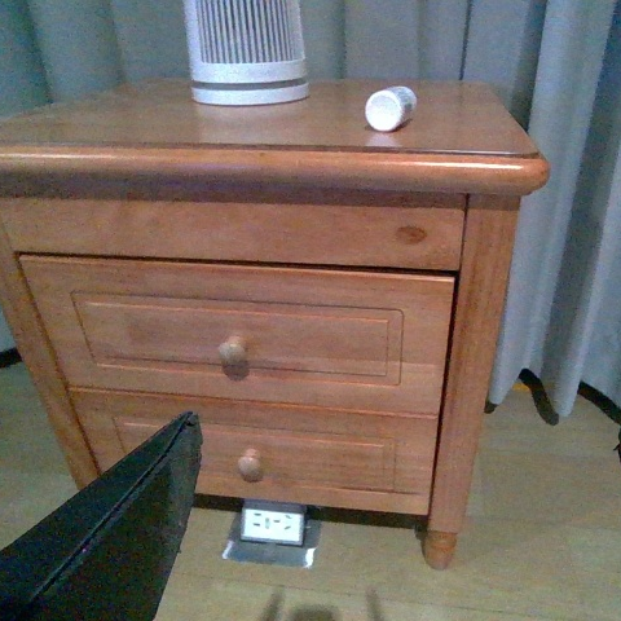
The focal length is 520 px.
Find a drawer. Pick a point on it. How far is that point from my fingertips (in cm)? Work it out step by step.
Where the fingertips would meet: pixel (405, 432), depth ≈ 10.0 cm
Drawer: pixel (331, 339), depth ≈ 44.8 cm
Forward = object depth − fingertip depth = 44.8 − 10.0 = 34.8 cm
Right of the fingertips ≈ -3.7 cm
Down from the fingertips ≈ -0.3 cm
Straight-line distance = √(forward² + right² + down²) = √(34.8² + (-3.7)² + (-0.3)²) = 35.0 cm
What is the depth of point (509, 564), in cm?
64.5
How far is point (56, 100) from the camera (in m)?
0.737
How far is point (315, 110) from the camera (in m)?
0.493
